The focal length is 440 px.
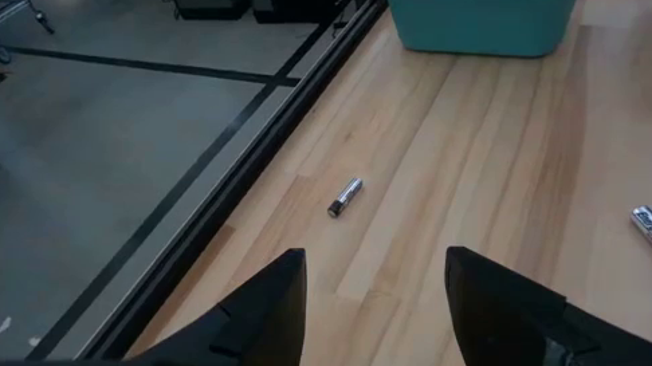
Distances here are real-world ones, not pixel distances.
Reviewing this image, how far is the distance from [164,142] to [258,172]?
168.3 cm

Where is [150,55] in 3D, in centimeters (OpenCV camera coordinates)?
(-105.2, -76.5, 262.6)

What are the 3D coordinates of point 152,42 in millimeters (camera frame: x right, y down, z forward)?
(-1096, -888, 2757)

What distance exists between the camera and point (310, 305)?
32.5cm

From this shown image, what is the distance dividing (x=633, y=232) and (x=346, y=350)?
221mm

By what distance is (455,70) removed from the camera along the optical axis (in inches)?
18.90

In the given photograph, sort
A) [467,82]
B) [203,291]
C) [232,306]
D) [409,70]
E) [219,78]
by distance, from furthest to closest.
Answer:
[219,78], [409,70], [467,82], [203,291], [232,306]

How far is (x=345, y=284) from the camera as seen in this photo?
330mm

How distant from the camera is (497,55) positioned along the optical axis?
1.575 feet

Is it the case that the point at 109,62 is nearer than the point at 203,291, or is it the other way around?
the point at 203,291

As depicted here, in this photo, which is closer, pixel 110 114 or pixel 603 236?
pixel 603 236

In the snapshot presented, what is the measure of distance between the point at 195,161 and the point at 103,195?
1.329 feet

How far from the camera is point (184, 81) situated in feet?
7.594

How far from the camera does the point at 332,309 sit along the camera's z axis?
12.54 inches

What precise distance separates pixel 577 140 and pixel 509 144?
5.6cm

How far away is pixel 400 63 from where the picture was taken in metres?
0.513

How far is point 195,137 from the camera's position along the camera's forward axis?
194.2 centimetres

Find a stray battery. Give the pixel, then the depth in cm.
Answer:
(345, 196), 38.0 cm
